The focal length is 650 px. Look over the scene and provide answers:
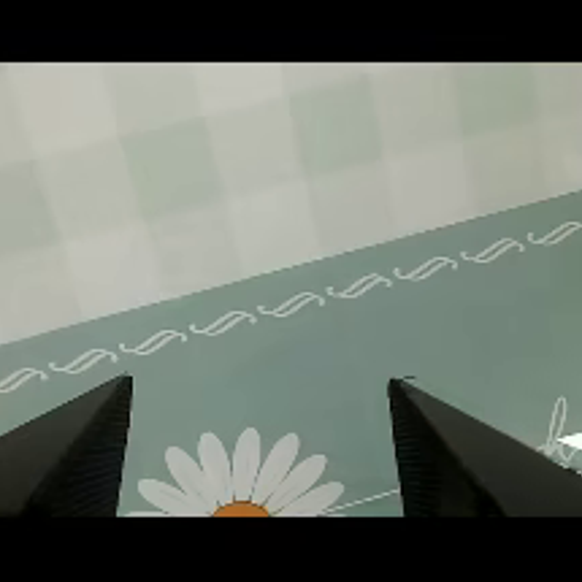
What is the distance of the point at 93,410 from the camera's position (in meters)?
0.098

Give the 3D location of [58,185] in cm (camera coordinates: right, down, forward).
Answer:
(-10.5, -4.8, 29.0)

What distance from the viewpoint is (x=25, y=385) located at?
306 mm

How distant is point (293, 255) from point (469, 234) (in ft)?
0.286

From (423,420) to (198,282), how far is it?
8.66 inches

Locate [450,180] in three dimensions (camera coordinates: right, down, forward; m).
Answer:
(0.076, -0.053, 0.314)

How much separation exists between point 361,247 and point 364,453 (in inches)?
4.22

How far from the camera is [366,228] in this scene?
1.029 feet

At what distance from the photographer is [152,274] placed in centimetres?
30.4

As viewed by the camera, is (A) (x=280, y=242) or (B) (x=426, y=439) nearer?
(B) (x=426, y=439)

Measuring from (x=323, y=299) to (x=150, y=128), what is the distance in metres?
0.113

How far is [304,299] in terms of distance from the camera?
31.6cm

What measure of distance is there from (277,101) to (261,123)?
0.012 meters

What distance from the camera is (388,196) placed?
1.023ft

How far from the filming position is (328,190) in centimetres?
30.7

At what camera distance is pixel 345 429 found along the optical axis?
0.333m

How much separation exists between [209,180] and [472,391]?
0.171 metres

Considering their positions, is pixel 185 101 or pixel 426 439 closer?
pixel 426 439

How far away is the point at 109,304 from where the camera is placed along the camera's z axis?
0.304m

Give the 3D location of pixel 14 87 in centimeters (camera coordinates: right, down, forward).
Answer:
(-12.0, -8.8, 27.9)
